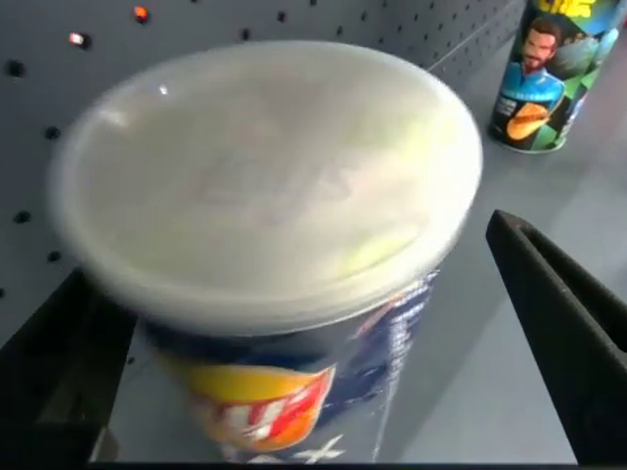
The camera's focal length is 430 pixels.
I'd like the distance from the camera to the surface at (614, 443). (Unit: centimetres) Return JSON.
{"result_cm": 8.0}

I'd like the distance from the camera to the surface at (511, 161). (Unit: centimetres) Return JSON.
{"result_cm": 39.2}

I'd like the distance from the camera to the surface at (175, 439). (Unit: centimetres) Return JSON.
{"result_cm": 23.5}

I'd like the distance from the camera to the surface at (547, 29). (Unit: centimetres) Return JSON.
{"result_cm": 31.3}

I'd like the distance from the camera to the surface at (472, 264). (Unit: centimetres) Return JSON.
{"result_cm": 31.3}

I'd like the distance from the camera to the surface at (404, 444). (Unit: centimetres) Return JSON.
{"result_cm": 23.1}

